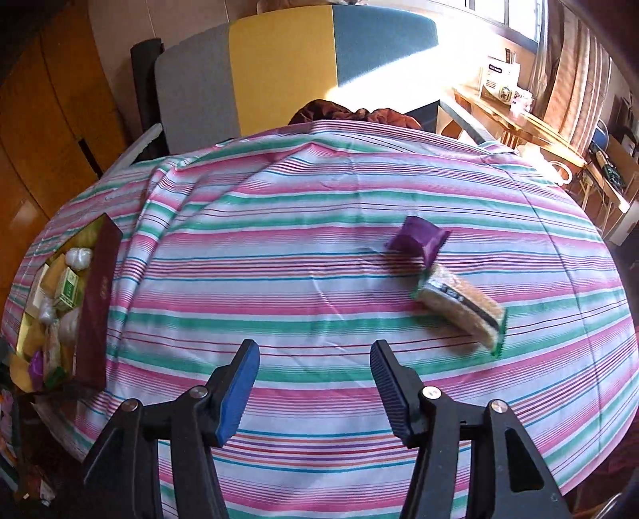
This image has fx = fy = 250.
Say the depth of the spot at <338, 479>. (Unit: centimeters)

14.3cm.

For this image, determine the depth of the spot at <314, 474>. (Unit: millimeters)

146mm.

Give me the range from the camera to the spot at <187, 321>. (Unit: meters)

0.229m.

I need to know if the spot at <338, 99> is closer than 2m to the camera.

Yes.

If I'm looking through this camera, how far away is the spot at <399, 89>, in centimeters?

63.8cm.

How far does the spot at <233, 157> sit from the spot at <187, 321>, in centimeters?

28.9cm.

